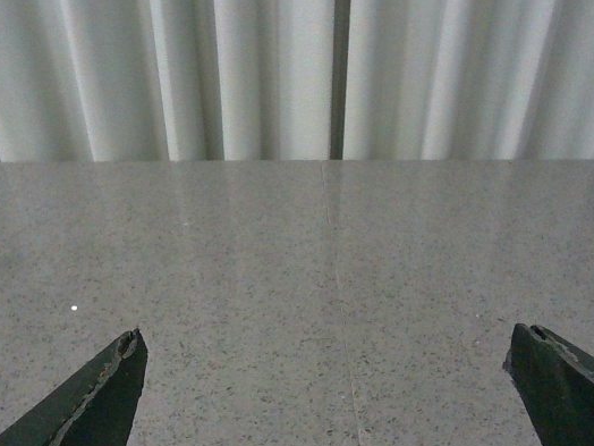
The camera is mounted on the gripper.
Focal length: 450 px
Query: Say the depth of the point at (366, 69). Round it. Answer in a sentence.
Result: It's roughly 63 centimeters from the lens.
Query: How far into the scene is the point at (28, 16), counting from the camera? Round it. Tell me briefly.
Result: Somewhere near 62 centimeters.
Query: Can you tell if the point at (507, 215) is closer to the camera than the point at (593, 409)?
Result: no
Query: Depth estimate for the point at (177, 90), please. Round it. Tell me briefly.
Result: Roughly 64 centimeters from the viewpoint.
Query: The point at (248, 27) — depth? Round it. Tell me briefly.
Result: Looks like 62 centimeters.
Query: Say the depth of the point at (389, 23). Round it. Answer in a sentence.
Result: I'd estimate 62 centimeters.
